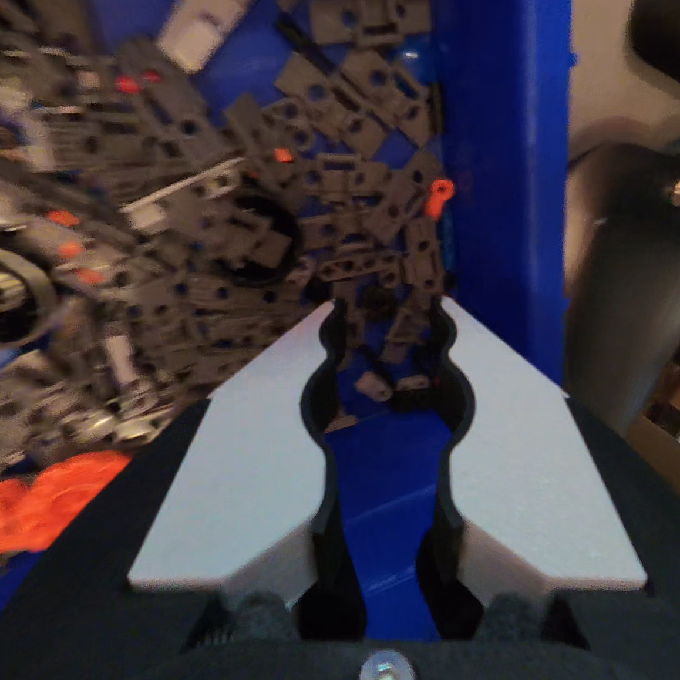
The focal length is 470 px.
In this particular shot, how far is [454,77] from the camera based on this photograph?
0.15 meters

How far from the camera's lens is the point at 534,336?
0.16m

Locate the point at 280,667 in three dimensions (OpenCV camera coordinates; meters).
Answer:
(-0.006, 0.035, 0.050)

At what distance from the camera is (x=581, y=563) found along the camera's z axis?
60mm

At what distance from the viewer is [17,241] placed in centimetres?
14.5

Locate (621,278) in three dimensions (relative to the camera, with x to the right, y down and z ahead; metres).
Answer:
(0.126, -0.027, 0.197)

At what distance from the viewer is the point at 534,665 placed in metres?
0.05

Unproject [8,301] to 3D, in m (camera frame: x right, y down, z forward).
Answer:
(-0.095, -0.011, 0.151)

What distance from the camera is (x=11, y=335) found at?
0.15 metres

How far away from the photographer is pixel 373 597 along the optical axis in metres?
0.15

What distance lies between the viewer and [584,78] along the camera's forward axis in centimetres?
17.5

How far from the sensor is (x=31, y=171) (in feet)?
0.46
